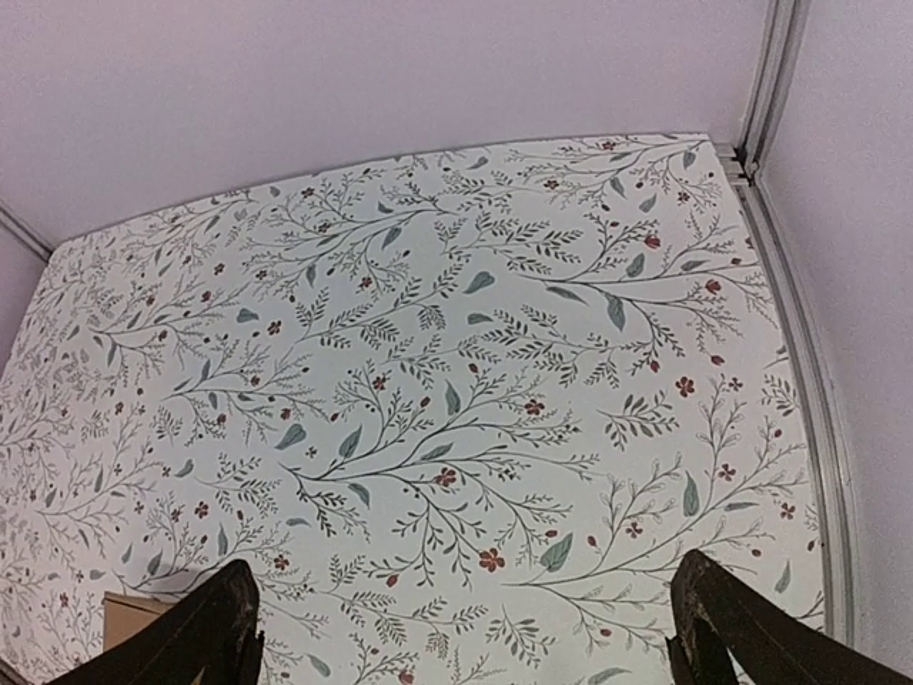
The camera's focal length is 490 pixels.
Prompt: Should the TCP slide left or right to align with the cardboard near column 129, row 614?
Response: Pretty sure it's left.

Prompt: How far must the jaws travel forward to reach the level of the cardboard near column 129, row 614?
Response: Around 117 mm forward.

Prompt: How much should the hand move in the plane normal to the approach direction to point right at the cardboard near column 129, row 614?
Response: It's 283 mm left and 254 mm down.

